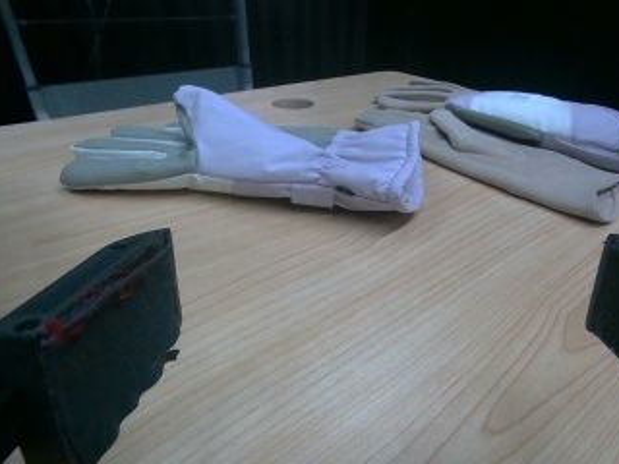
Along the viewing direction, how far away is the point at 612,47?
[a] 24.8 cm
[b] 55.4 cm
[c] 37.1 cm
b
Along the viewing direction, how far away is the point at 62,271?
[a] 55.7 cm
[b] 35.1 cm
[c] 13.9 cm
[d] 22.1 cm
d
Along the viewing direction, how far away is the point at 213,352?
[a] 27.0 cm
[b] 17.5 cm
b
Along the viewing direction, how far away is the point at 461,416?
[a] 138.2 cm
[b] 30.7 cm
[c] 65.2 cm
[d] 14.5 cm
d
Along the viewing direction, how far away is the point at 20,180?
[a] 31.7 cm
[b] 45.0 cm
a
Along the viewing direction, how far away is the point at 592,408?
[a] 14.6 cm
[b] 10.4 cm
a
